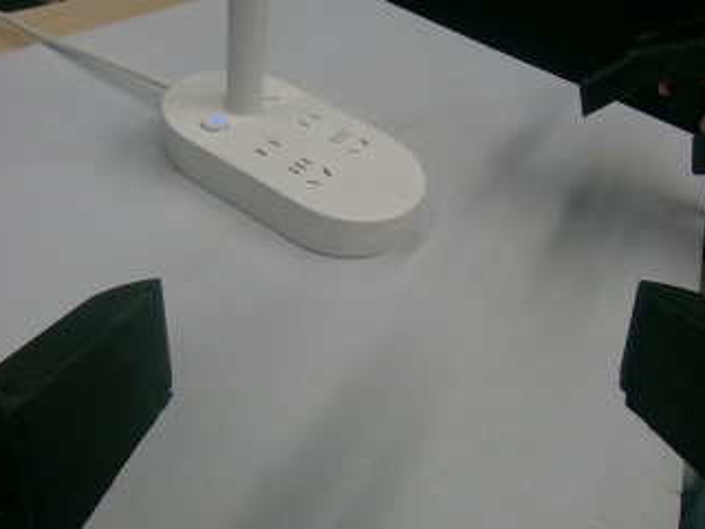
What distance separates the surface at (373, 106) from the camera? Roughly is fine.
16 in.
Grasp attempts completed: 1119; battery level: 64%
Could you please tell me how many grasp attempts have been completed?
1119 grasp attempts have been completed.
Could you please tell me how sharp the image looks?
Slightly soft and grainy
The small round button at (210, 122) or the surface at (67, 287), which one's closer?
The surface at (67, 287).
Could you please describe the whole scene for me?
A white, rounded base with power sockets and an upright post stands on a pale tabletop, with a cable running off to the upper left. Dark gripper jaws show at the lower left and right edges, and another dark object is at the upper right. Soft shadows fall across the table.
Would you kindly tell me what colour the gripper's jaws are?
Very dark, nearly black
